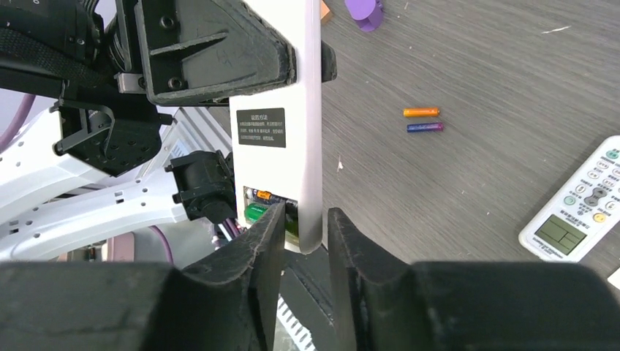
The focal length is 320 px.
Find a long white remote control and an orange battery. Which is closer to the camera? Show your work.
Long white remote control: pixel (577, 217), depth ≈ 29.0 cm
Orange battery: pixel (425, 111), depth ≈ 39.5 cm
Compare the depths: 29.0 < 39.5
Closer to the camera: long white remote control
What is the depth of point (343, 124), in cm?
46.8
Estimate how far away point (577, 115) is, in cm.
32.1
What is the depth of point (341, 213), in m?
0.130
